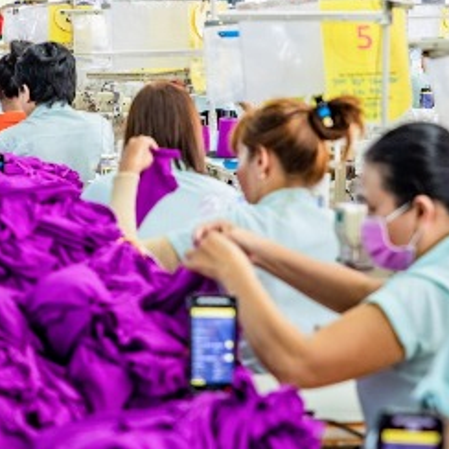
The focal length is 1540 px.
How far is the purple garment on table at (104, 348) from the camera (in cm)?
252.9
